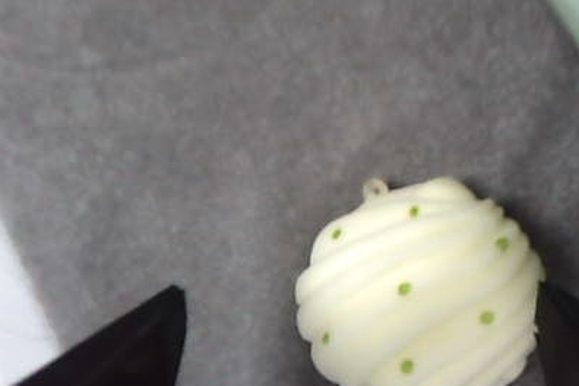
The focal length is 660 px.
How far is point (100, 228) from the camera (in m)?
0.172
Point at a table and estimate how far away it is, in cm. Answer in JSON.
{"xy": [173, 21], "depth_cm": 18.1}
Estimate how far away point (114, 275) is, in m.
0.170
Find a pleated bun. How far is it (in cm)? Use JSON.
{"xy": [420, 296], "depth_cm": 13.9}
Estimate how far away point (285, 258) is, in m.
0.169
